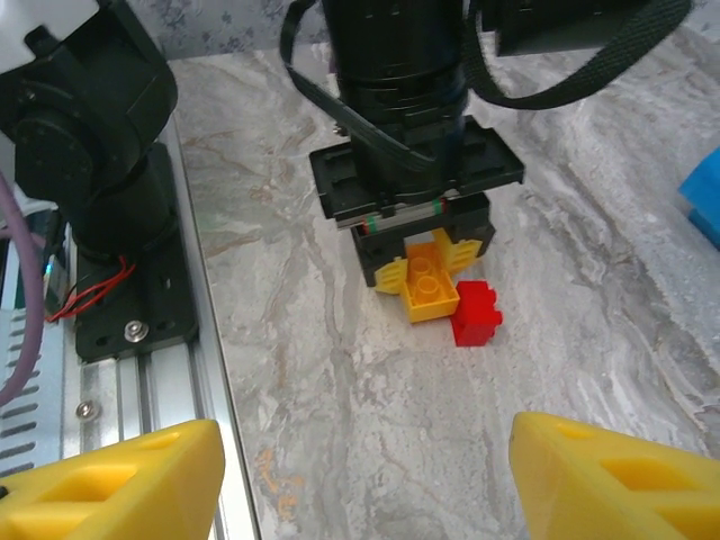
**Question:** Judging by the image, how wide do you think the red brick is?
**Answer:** Best guess: 0.029 metres.

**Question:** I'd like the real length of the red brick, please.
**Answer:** About 0.042 metres, I think.

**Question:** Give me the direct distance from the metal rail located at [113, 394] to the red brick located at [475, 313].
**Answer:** ~0.220 metres

